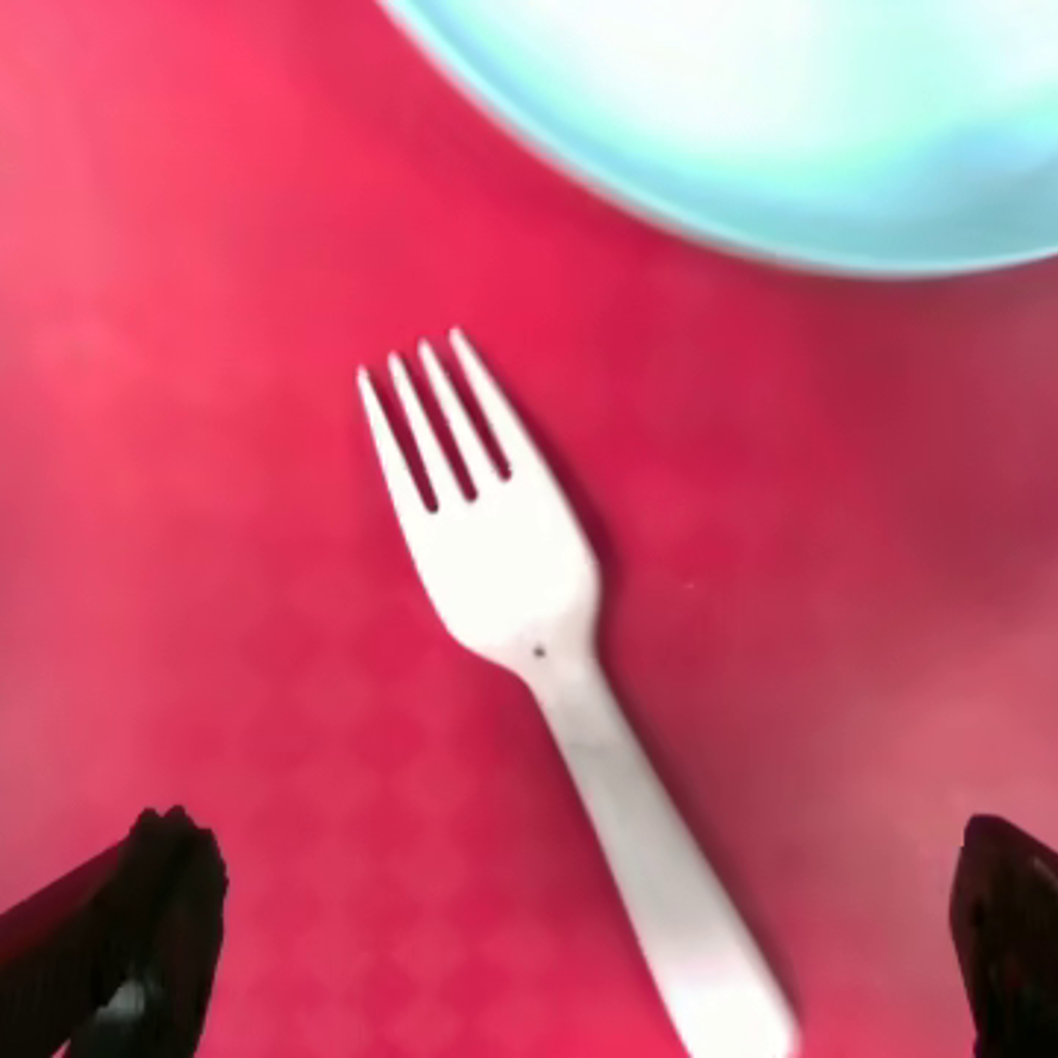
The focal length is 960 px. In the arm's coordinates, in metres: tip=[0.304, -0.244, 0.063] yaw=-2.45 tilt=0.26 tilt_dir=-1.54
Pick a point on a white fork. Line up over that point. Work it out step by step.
White fork: pixel (515, 574)
Going straight down, the gripper lands at: (517, 632)
Gap right in the picture ≈ 0.000 m
Gap up in the picture ≈ 0.010 m
Picture right, in the arm's axes = (cos(yaw), sin(yaw)) = (cos(-2.45), sin(-2.45)) = (-0.770, -0.638)
Picture up, in the arm's axes = (-sin(yaw), cos(yaw)) = (0.638, -0.770)
Move = gap right × picture right + gap up × picture up = 0.000 × (-0.770, -0.638) + 0.010 × (0.638, -0.770) = (0.006, -0.008) m
New position = tip + move = (0.304, -0.244) + (0.006, -0.008) = (0.310, -0.252) m
Distance to move = √(0.006² + (-0.008)²) = 0.010 m
Lined up before the move (within 0.02 m)? 0.010 < 0.02, so yes
